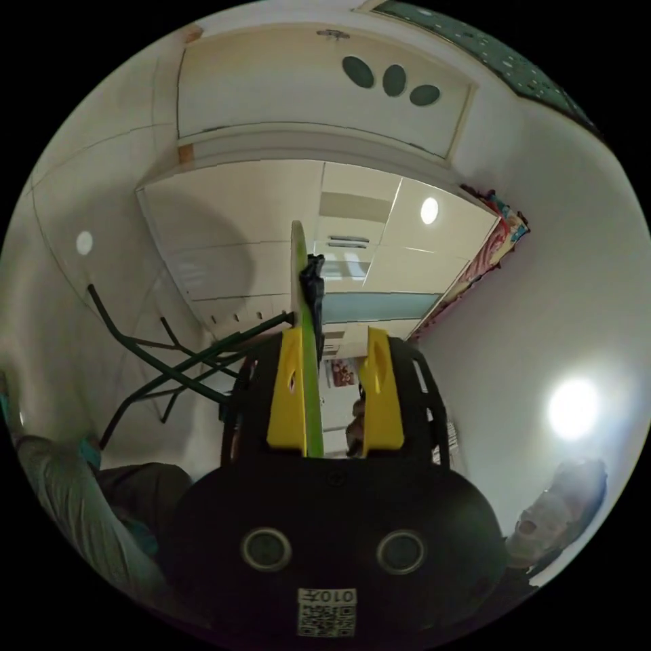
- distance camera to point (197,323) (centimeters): 126
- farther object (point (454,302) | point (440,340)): point (440,340)
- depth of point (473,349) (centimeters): 212
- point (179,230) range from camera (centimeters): 65
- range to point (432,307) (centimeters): 191
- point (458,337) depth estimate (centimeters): 237
